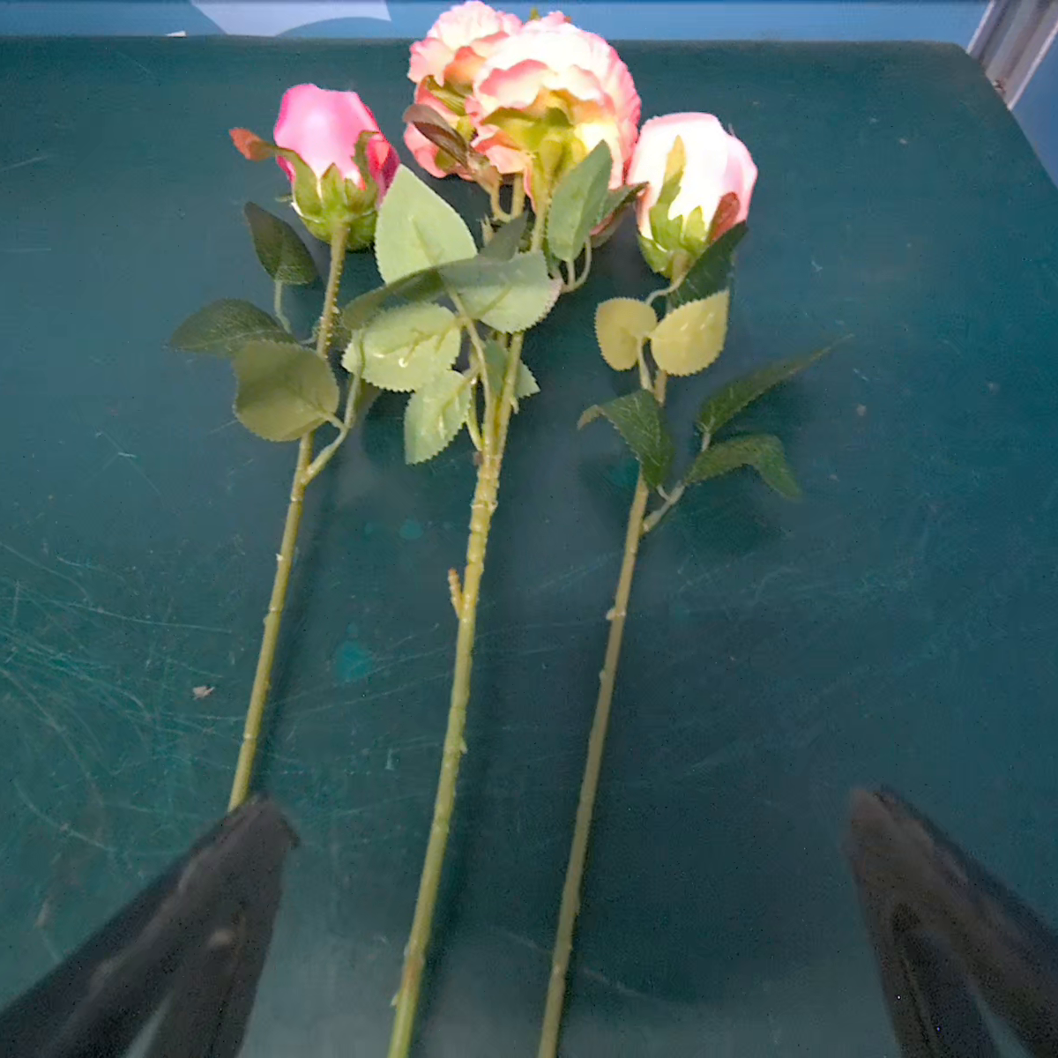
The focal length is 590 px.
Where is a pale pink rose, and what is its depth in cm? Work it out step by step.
Position in the image: (717, 156)
Edges: (628, 176), (755, 164)
Size in pixels = √((755 − 628)² + (176 − 164)²) = 128 px
True size ≈ 5.4 cm
Distance from the camera = focal length × true size / size in pixels = 590 × 5.4 / 128 = 24.9 cm
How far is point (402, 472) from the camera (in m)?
0.232
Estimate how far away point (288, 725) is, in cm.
18.5
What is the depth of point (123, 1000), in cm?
6.4
